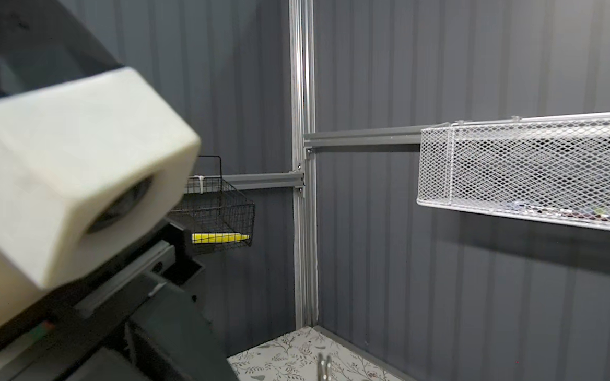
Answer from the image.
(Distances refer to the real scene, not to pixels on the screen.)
How much distance lies between the spot at pixel (273, 320) and the spot at pixel (382, 182), point to point? Round it. Tell me briefly.
I get 45 centimeters.
Tell me the distance from the viewpoint to the spot at pixel (382, 182). Round it. Tell me briefly.
The spot at pixel (382, 182) sits about 75 centimeters away.
Please report the distance between the lens and the spot at pixel (276, 289). Round it. Tell me briefly.
Roughly 91 centimeters.
Could you estimate how far the spot at pixel (586, 158) is from the camera? Round it. Tell me briefly.
It's roughly 39 centimeters from the lens.
How far back from the lens is the spot at pixel (273, 320)? Round it. Tell me briefly.
91 centimeters from the camera.
